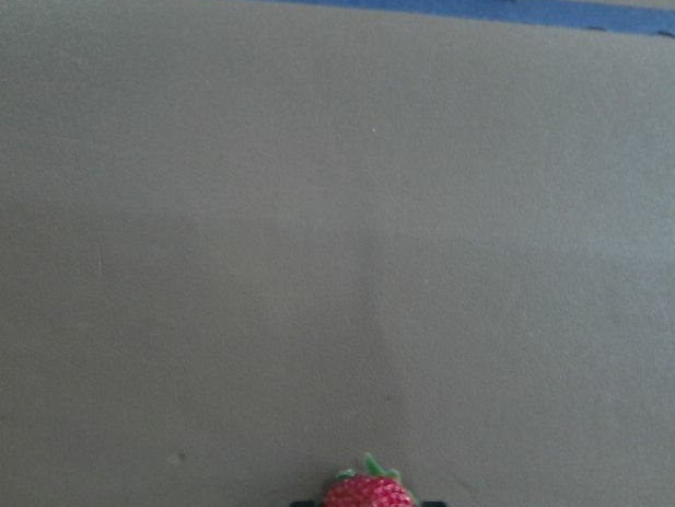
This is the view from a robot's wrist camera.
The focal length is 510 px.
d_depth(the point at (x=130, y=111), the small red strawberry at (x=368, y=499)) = 30 mm
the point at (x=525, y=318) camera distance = 166 mm
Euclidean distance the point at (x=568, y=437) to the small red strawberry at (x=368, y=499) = 69 mm
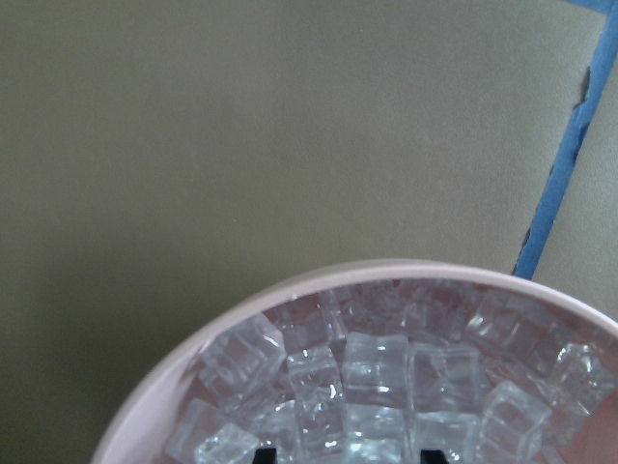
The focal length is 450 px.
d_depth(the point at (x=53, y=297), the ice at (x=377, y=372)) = 55 mm
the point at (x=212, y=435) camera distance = 175 mm
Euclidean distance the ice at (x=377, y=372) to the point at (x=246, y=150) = 115 mm
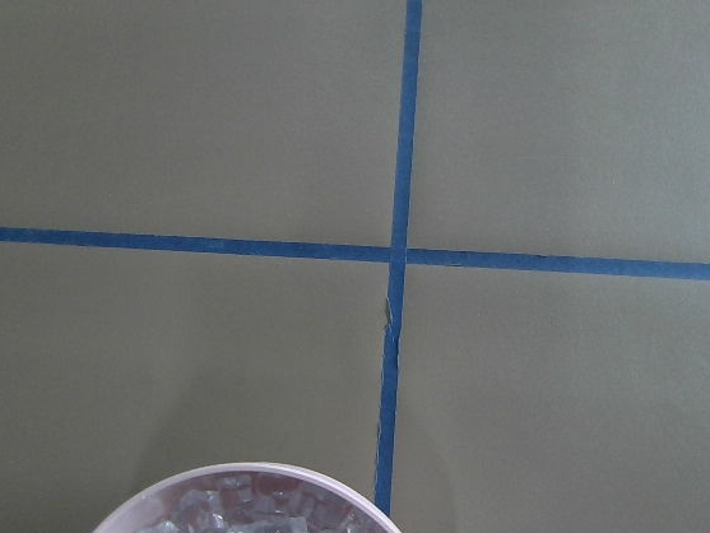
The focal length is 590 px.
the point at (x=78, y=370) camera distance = 392 mm
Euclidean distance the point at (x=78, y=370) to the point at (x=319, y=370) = 163 mm
